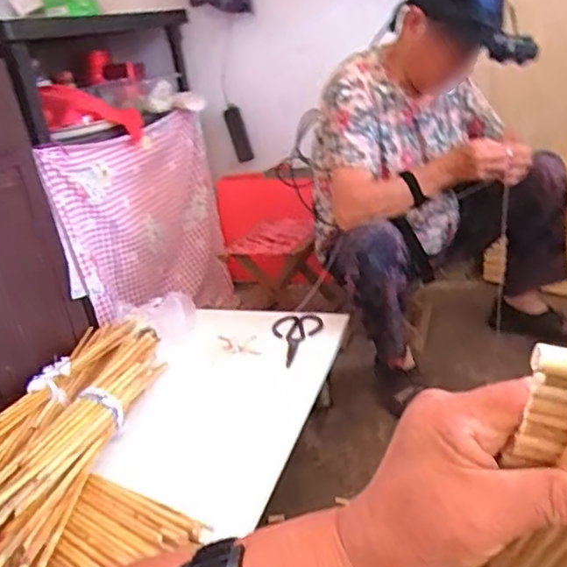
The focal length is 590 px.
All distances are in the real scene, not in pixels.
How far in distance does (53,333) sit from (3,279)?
0.148m

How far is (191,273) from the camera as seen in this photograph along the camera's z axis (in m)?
1.679

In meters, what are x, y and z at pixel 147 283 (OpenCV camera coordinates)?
(-0.357, 0.000, 1.558)

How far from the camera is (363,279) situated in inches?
42.29

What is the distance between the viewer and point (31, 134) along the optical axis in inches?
47.31

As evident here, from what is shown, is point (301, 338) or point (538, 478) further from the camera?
point (301, 338)

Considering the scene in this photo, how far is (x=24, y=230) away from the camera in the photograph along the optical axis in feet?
3.834

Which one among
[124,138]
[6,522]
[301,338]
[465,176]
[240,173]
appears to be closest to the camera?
[6,522]

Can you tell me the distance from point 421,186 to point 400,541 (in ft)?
3.012

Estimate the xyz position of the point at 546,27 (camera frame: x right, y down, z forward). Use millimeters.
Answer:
(650, -632, 1468)

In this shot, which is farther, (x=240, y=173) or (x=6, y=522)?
(x=240, y=173)

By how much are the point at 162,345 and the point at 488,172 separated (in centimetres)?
68.8

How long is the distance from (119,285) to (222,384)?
19.48 inches

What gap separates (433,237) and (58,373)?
0.802 metres

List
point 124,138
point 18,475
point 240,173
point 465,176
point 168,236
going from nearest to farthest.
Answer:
point 18,475
point 465,176
point 124,138
point 168,236
point 240,173

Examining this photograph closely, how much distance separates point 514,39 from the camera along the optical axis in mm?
1013

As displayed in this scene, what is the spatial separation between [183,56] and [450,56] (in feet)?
2.792

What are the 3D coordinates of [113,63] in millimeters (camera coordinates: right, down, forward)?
(-491, -635, 1715)

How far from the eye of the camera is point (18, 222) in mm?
1157

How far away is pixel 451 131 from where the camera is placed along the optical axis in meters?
1.272

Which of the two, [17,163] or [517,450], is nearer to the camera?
[517,450]

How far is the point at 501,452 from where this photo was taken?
0.259 m

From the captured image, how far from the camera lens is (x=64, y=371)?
99.8 cm
